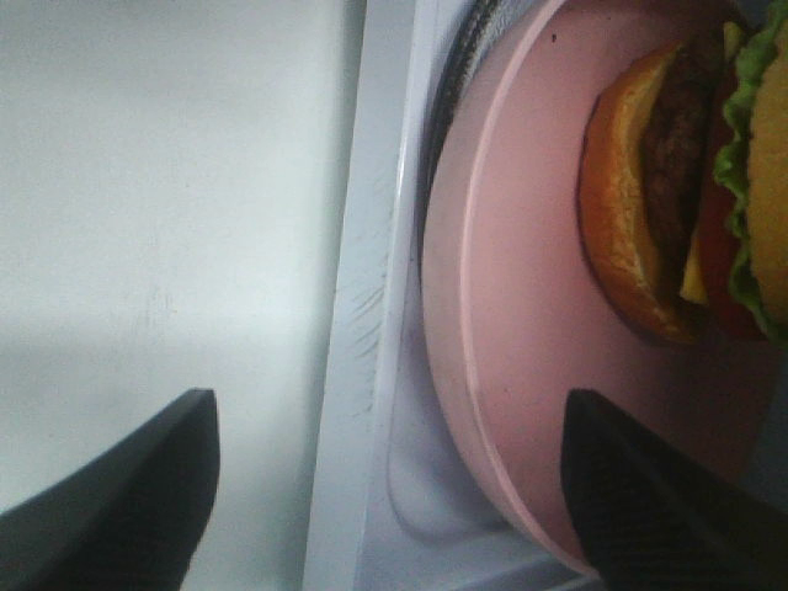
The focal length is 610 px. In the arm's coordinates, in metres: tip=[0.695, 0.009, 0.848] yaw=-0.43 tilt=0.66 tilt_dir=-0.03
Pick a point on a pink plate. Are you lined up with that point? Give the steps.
Pink plate: pixel (523, 329)
Going straight down, the gripper lands at: (210, 336)
Offset right in the image ≈ 0.091 m
Offset up in the image ≈ 0.000 m
Image right, in the arm's axes = (cos(yaw), sin(yaw)) = (cos(-0.43), sin(-0.43)) = (0.909, -0.417)
Image up, in the arm's axes = (-sin(yaw), cos(yaw)) = (0.417, 0.909)
Move = offset right * image right + offset up * image up = 0.091 * (0.909, -0.417) + 0.000 * (0.417, 0.909) = (0.083, -0.038) m
New position = tip + move = (0.695, 0.009) + (0.083, -0.038) = (0.778, -0.029) m
Distance to move = sqrt(0.083^2 + (-0.038)^2) = 0.091 m
Lined up (within 0.02 m)? 0.091 >= 0.02, so no
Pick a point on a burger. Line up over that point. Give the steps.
Burger: pixel (682, 185)
Going straight down, the gripper lands at: (210, 336)
Offset right in the image ≈ 0.117 m
Offset up in the image ≈ 0.049 m
Image right, in the arm's axes = (cos(yaw), sin(yaw)) = (cos(-0.43), sin(-0.43)) = (0.909, -0.417)
Image up, in the arm's axes = (-sin(yaw), cos(yaw)) = (0.417, 0.909)
Move = offset right * image right + offset up * image up = 0.117 * (0.909, -0.417) + 0.049 * (0.417, 0.909) = (0.127, -0.004) m
New position = tip + move = (0.695, 0.009) + (0.127, -0.004) = (0.822, 0.005) m
Distance to move = sqrt(0.127^2 + (-0.004)^2) = 0.127 m
Lined up before the move (within 0.02 m)? 0.127 >= 0.02, so no
